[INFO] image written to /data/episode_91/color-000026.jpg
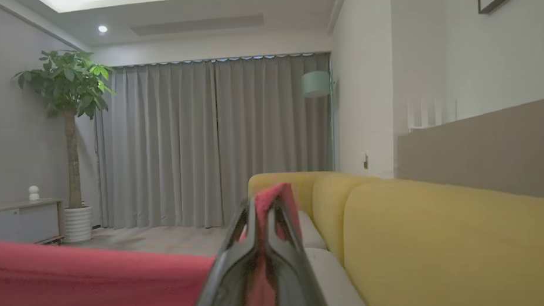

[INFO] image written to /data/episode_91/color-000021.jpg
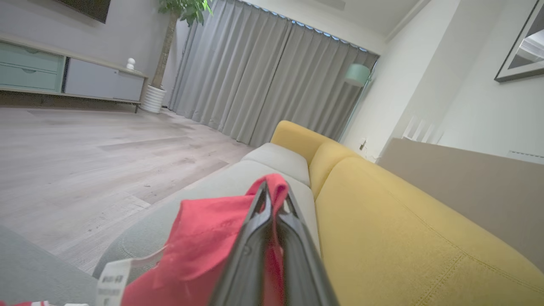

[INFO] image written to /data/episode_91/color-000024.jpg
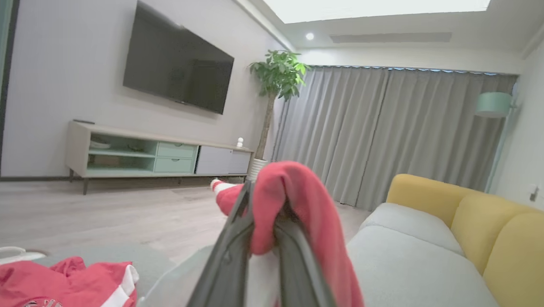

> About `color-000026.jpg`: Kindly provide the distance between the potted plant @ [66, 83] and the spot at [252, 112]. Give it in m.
1.9
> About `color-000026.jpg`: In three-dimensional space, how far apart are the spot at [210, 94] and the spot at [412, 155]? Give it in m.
2.7
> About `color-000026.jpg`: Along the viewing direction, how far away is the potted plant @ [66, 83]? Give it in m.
2.7
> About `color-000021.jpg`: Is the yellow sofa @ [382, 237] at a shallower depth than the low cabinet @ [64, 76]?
yes
